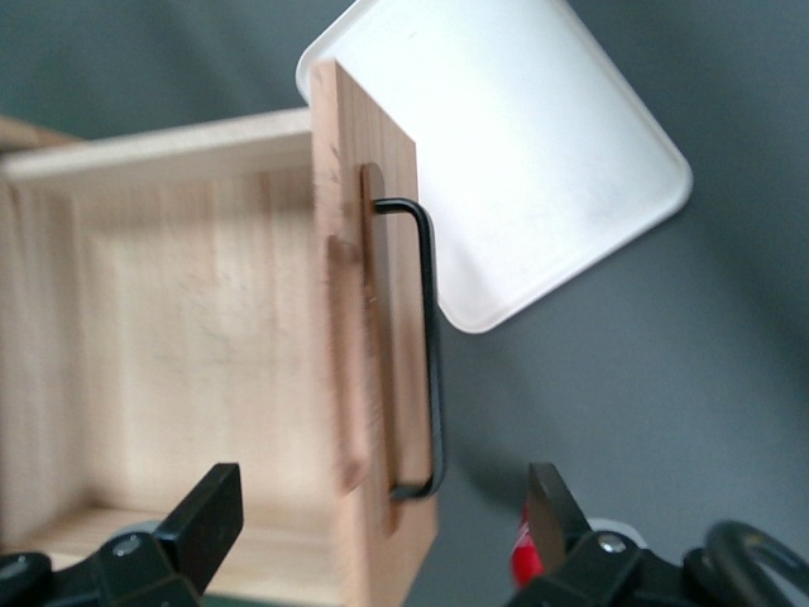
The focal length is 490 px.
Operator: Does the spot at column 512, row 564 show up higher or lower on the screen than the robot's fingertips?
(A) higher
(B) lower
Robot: B
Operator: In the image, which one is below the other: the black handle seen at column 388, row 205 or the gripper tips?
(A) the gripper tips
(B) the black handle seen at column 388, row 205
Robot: A
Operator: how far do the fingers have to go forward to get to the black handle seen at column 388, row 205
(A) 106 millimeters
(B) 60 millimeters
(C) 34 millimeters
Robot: A
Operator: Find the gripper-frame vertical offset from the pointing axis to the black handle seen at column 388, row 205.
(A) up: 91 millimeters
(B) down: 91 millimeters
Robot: A
